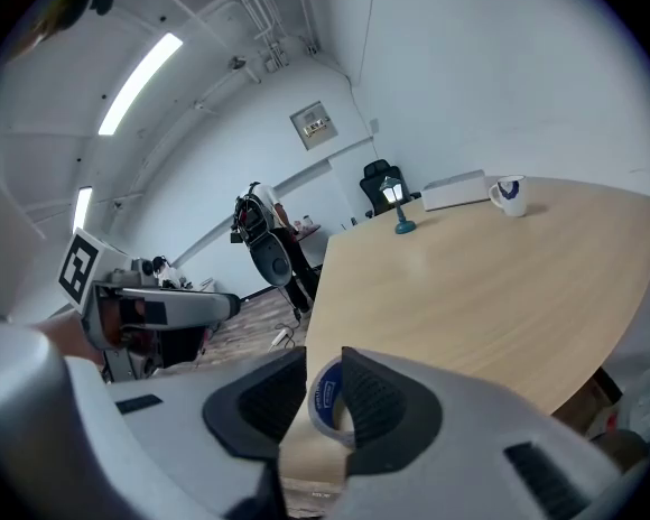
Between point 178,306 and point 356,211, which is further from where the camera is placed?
point 356,211

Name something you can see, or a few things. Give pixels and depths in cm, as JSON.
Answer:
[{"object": "tape", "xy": [328, 400], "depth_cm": 15.1}]

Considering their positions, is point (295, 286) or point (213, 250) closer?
point (295, 286)

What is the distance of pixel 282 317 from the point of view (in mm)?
1924

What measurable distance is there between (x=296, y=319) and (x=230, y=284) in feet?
6.354

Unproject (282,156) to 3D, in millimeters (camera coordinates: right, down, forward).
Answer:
(-567, -1420, 2069)

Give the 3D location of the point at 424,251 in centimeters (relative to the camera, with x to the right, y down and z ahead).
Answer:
(24.2, -2.1, 37.9)

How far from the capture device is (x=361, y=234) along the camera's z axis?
75.0 centimetres

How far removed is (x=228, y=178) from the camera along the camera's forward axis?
7.258 feet

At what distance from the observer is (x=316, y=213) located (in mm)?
2382

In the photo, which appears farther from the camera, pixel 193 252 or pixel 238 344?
pixel 193 252

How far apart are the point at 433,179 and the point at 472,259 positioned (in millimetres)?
1395

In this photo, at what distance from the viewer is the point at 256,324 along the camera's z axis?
2.060 meters

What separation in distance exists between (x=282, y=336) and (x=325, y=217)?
1.663m

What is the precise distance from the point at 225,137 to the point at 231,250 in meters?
1.822

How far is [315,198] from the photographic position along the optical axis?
2311 mm

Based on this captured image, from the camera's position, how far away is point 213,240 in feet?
8.702

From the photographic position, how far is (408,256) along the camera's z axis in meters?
0.396
